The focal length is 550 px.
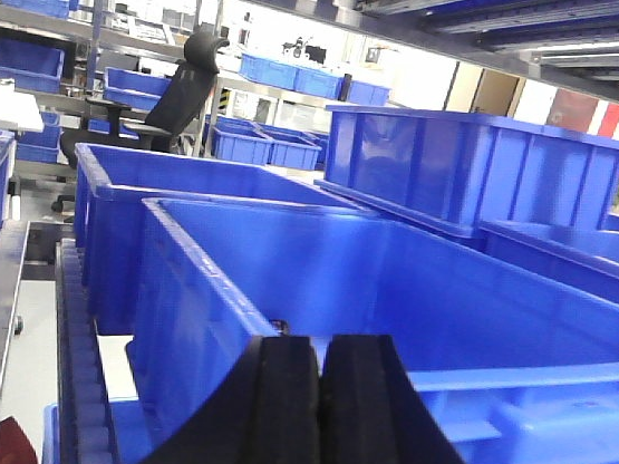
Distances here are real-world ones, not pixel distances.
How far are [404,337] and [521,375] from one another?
1.324 ft

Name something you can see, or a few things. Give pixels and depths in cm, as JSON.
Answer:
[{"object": "black office chair", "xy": [173, 93], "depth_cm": 253.8}]

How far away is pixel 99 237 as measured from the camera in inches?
22.87

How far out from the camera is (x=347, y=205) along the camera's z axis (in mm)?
763

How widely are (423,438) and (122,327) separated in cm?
56.0

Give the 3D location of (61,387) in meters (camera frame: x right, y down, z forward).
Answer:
(-0.228, 0.143, 0.518)

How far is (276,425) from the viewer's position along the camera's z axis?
90mm

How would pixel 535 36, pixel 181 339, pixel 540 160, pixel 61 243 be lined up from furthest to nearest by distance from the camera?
pixel 535 36 → pixel 61 243 → pixel 540 160 → pixel 181 339

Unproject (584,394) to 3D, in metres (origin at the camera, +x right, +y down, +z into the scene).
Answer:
(0.135, 0.079, 0.273)

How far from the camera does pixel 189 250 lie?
0.390 m

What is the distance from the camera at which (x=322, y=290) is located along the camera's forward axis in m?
0.665

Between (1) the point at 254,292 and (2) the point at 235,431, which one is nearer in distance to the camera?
(2) the point at 235,431

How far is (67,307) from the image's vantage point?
65.7 cm

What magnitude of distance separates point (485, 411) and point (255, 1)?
0.828m

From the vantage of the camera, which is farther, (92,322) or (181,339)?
(92,322)

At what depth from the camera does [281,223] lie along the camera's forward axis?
2.032ft

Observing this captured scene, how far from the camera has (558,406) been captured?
261 millimetres

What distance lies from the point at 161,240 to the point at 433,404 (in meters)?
0.299
